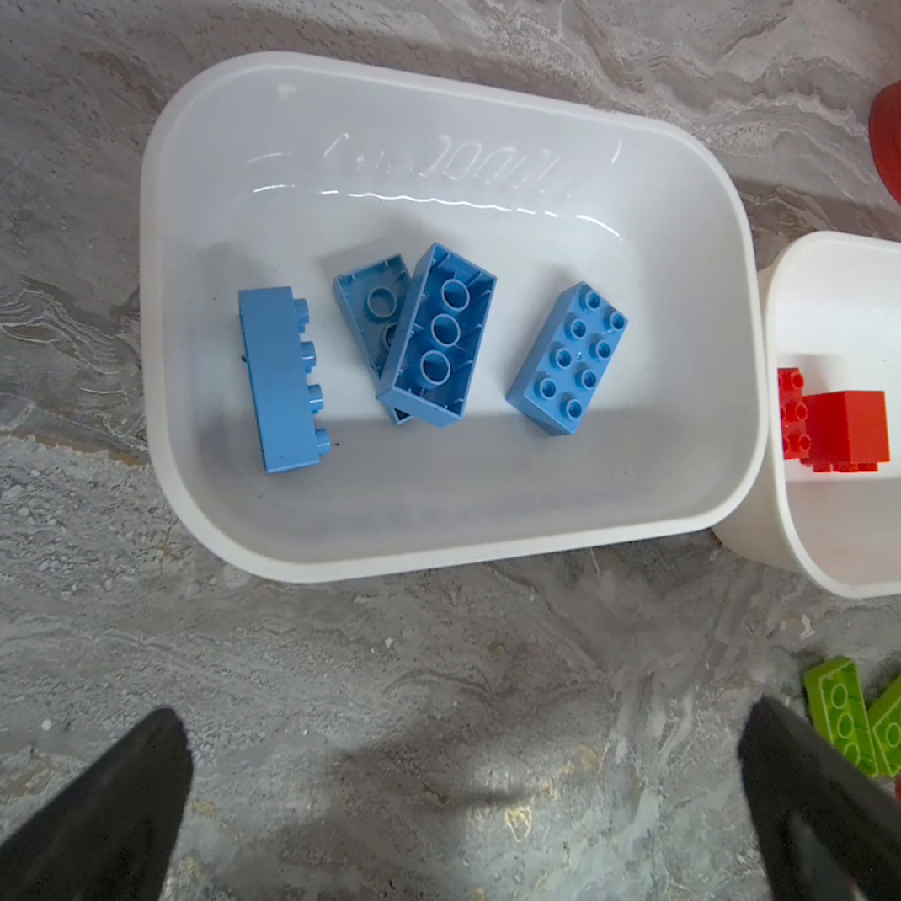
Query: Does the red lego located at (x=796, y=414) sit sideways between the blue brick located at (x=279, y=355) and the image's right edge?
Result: yes
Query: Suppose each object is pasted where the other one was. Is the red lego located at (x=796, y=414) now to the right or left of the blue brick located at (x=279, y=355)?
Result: left
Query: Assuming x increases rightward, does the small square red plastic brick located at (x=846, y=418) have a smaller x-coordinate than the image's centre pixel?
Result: no
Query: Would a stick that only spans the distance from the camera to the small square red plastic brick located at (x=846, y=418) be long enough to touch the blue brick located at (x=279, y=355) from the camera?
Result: yes
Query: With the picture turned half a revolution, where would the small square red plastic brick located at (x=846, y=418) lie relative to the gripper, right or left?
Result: left
